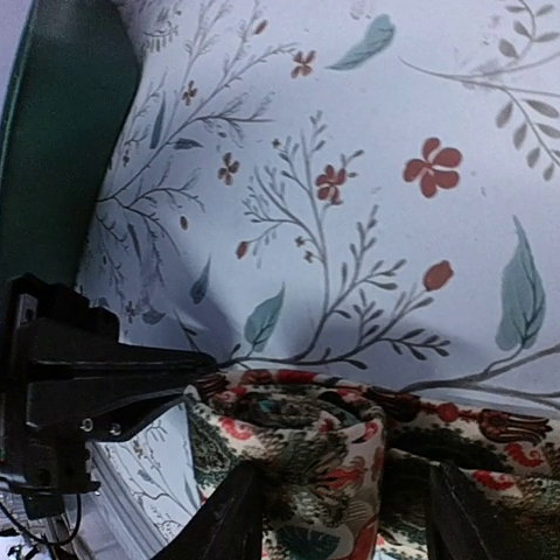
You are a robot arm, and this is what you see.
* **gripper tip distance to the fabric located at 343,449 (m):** 0.012
